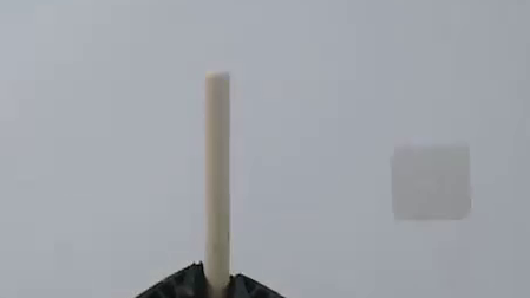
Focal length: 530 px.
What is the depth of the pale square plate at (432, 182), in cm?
37.0
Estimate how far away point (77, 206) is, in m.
0.469
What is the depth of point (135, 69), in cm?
44.8
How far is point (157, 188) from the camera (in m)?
0.446
